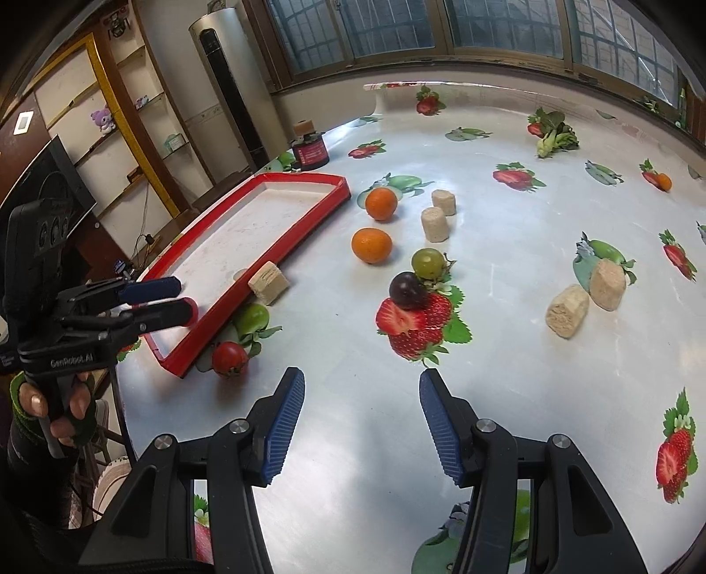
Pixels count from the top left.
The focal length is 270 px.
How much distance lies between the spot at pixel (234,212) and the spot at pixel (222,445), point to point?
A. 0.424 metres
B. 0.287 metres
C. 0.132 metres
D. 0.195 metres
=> A
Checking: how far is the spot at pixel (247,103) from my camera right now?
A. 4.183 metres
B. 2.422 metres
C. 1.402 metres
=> C
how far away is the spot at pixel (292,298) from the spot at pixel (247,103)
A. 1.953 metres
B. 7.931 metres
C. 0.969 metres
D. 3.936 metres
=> A
